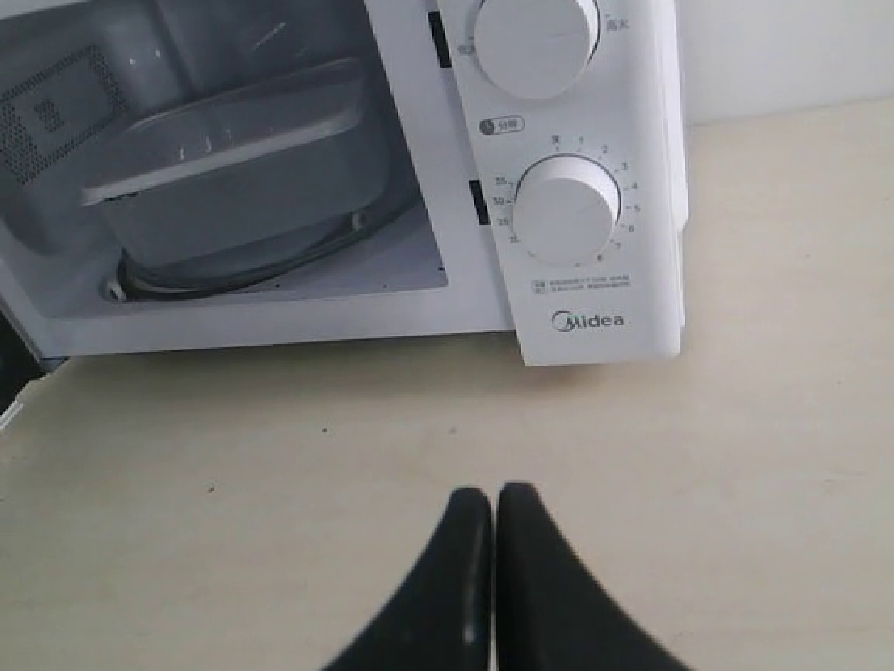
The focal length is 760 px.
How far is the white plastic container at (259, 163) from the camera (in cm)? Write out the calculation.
Actual size ≈ 17.9 cm
Edges: (103, 213), (378, 127)
Apparent size = √((378 − 103)² + (213 − 127)²) = 288 px
Distance from the camera = focal length × actual size / apparent size = 760 × 17.9 / 288 = 47.2 cm
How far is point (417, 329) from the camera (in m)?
0.435
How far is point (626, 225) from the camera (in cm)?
33.4
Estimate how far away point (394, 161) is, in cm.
48.7
